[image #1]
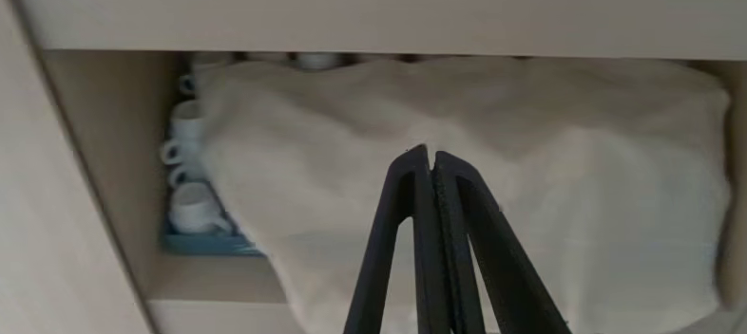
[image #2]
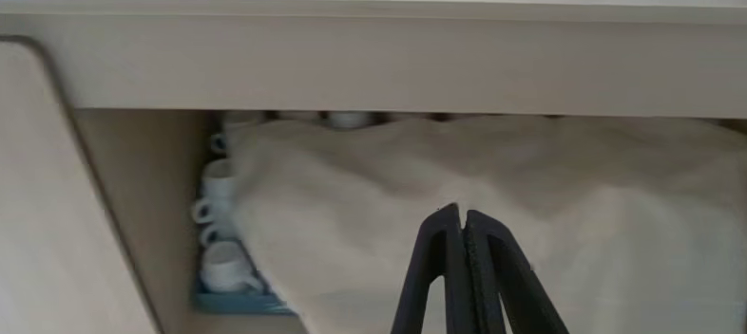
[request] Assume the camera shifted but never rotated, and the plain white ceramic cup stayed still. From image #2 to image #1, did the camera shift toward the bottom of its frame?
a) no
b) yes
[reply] b
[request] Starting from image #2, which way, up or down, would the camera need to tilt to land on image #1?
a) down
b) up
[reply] a
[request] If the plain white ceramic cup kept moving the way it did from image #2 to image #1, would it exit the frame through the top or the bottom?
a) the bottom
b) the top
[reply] b
